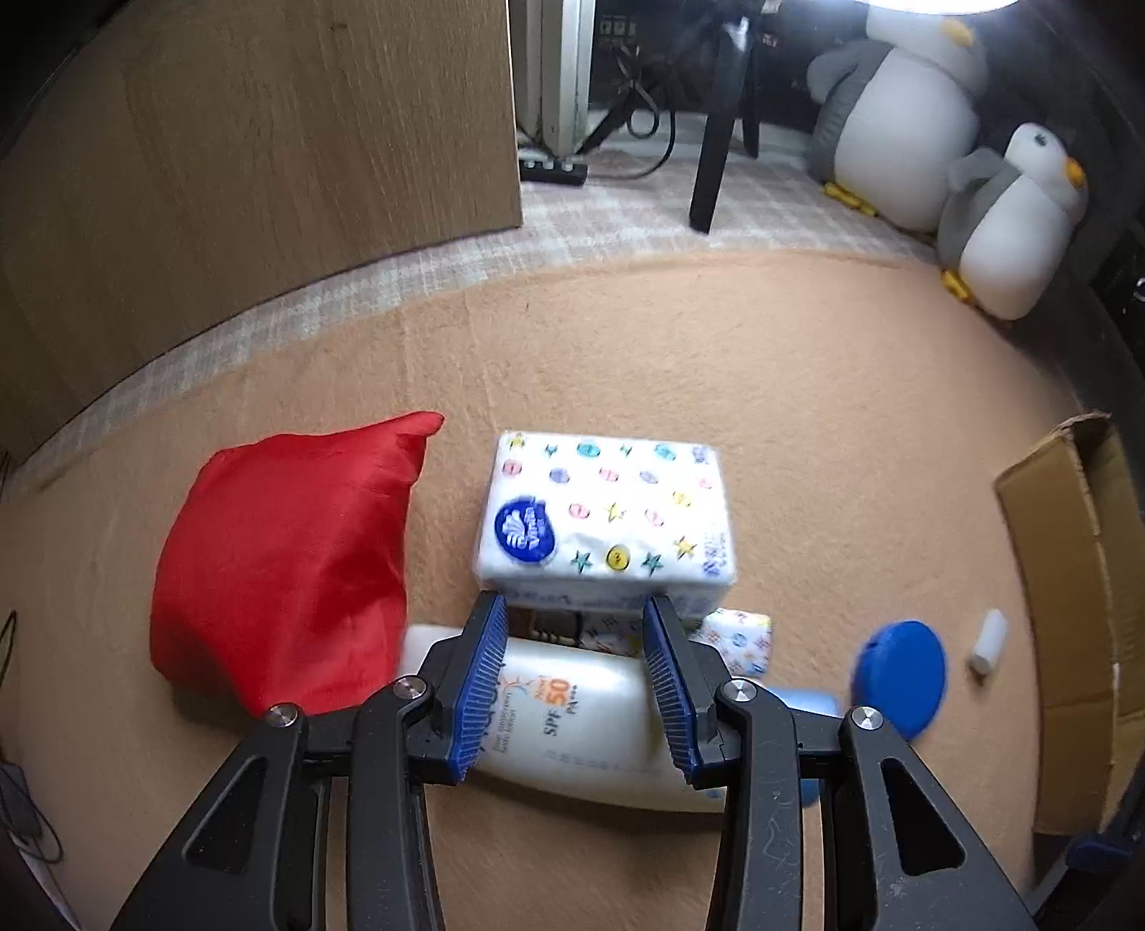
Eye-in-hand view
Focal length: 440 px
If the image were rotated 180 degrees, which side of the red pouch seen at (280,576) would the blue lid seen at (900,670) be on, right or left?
Left

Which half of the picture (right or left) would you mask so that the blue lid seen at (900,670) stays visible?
Left

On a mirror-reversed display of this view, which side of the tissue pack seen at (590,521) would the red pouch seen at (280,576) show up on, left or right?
Right

